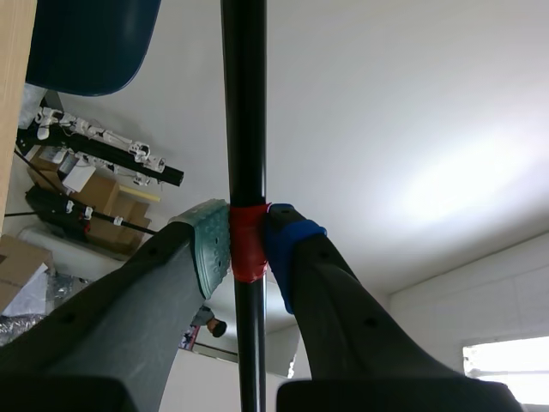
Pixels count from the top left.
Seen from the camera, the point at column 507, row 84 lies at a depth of 1.09 m.
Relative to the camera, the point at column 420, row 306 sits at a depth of 2.35 m.
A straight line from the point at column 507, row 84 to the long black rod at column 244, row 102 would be 1.30 m long.
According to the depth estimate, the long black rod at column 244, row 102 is 0.10 m from the camera.
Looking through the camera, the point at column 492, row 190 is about 1.51 m away.
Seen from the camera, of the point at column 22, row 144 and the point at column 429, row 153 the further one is the point at column 22, row 144.
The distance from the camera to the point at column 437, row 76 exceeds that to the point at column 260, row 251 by 1.00 m.
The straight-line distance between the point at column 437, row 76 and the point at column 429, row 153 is 0.37 m.
